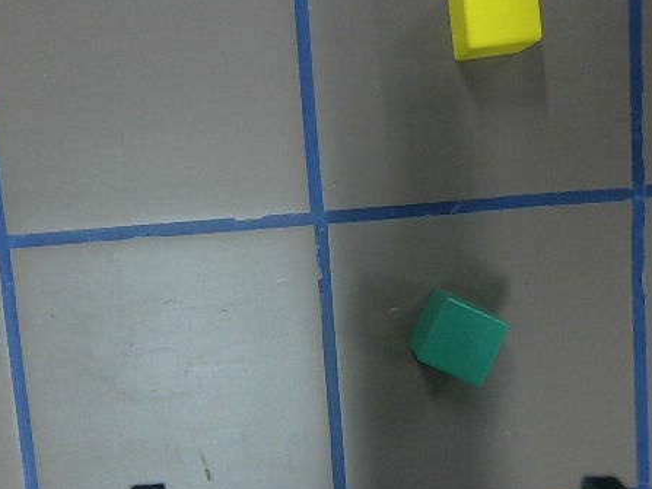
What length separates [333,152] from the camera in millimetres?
503

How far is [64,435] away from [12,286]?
0.399ft

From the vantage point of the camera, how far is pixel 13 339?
51.0 centimetres

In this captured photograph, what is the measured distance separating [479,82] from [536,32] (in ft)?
0.199

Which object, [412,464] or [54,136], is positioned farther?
[412,464]

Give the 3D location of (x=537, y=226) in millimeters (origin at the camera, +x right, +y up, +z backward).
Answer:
(159, 13, -513)

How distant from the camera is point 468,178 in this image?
50.8cm

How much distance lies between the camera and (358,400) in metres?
0.522

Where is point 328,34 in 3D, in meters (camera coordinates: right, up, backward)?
(0.002, 0.153, -0.494)

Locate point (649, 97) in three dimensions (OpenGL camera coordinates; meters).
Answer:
(0.240, 0.109, -0.505)

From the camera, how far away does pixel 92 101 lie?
1.622ft

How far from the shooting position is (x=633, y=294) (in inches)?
20.47

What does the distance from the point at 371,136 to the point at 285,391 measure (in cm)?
20.5

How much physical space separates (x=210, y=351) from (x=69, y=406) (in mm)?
118

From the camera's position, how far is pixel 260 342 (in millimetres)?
516

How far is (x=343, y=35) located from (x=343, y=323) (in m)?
0.213

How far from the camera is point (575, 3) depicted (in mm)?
497

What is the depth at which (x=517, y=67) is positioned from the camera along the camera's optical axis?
501mm

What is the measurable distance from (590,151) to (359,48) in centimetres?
18.7
